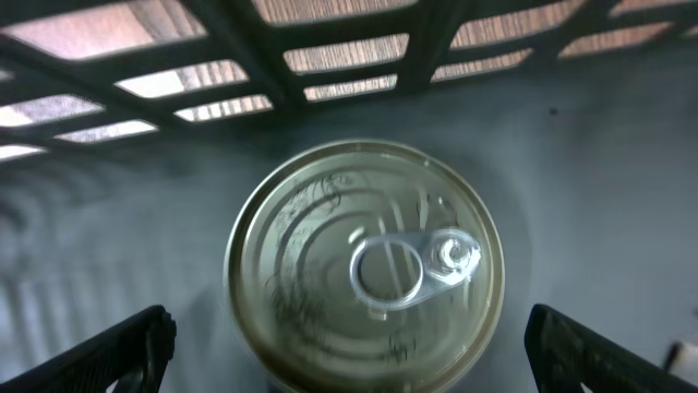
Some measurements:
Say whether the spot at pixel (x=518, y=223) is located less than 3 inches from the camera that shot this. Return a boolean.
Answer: False
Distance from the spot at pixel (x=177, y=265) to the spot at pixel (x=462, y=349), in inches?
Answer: 4.1
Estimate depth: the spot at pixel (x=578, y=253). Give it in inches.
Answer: 5.1
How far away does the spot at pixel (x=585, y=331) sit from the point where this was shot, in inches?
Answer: 2.9
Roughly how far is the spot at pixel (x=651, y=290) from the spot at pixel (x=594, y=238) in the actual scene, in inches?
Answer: 1.2
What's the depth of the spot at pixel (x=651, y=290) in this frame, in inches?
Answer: 5.1
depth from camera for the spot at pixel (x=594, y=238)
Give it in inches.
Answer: 5.1
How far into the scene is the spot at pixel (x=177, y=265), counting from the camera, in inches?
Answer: 5.2
